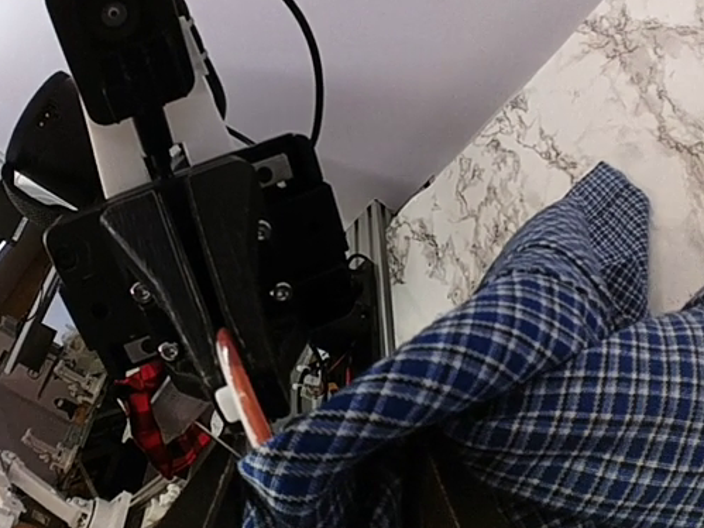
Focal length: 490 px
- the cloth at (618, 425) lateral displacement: 6.3 centimetres right
